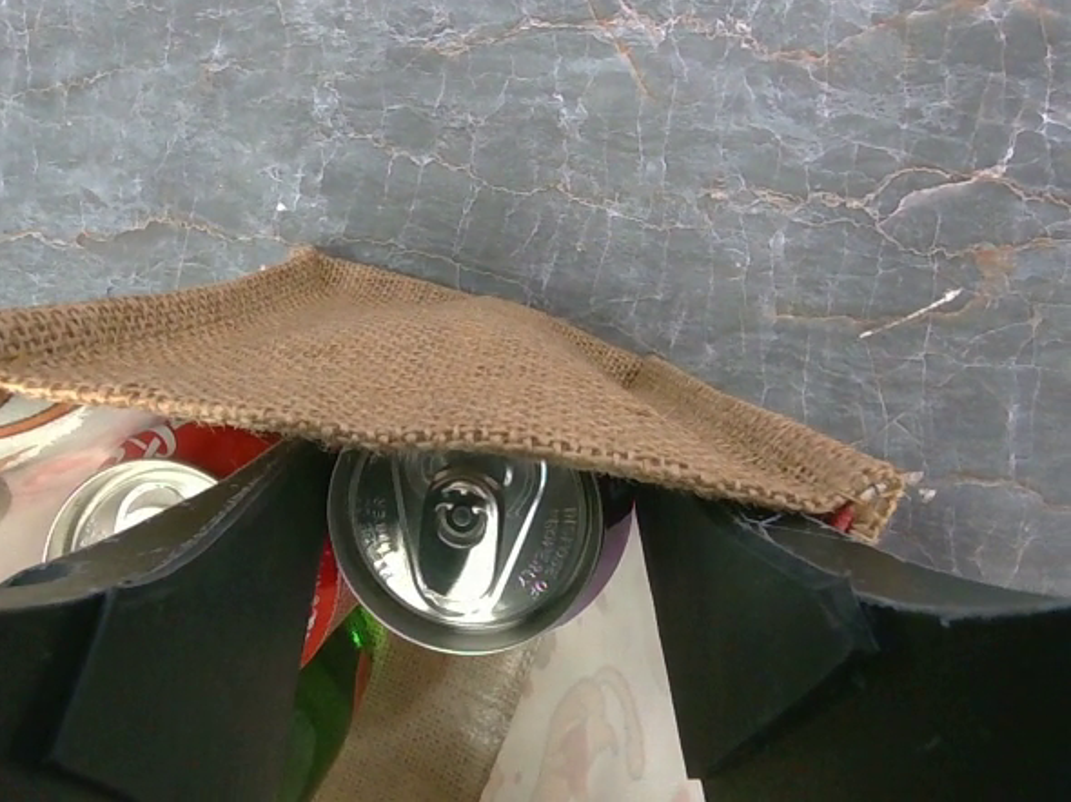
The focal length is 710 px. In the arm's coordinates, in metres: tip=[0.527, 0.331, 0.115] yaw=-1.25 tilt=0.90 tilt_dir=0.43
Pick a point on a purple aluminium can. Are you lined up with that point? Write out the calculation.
Purple aluminium can: at (472, 552)
Going straight down, the gripper lands at: (481, 448)
Error right in the image ~ 0.000 m
Error up in the image ~ -0.020 m
Image right, in the arm's axes = (cos(yaw), sin(yaw)) = (cos(-1.25), sin(-1.25)) = (0.315, -0.949)
Image up, in the arm's axes = (-sin(yaw), cos(yaw)) = (0.949, 0.315)
Move = error right * image right + error up * image up = 0.000 * (0.315, -0.949) + (-0.020) * (0.949, 0.315) = (-0.019, -0.006) m
Target = tip + move = (0.527, 0.331) + (-0.019, -0.006) = (0.508, 0.325) m
Length of the move = sqrt((-0.019)**2 + (-0.006)**2) = 0.01992 m
Lined up (within 0.02 m)? 0.01992 < 0.02, so yes
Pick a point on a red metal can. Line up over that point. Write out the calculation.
Red metal can: at (213, 449)
Going straight down, the gripper lands at: (481, 448)
Error right in the image ~ -0.059 m
Error up in the image ~ -0.001 m
Image right, in the arm's axes = (cos(yaw), sin(yaw)) = (cos(-1.25), sin(-1.25)) = (0.315, -0.949)
Image up, in the arm's axes = (-sin(yaw), cos(yaw)) = (0.949, 0.315)
Move = error right * image right + error up * image up = -0.059 * (0.315, -0.949) + (-0.001) * (0.949, 0.315) = (-0.020, 0.056) m
Target = tip + move = (0.527, 0.331) + (-0.020, 0.056) = (0.507, 0.387) m
Length of the move = sqrt((-0.020)**2 + 0.056**2) = 0.059 m
Lined up already (within 0.02 m)? 0.059 >= 0.02, so no
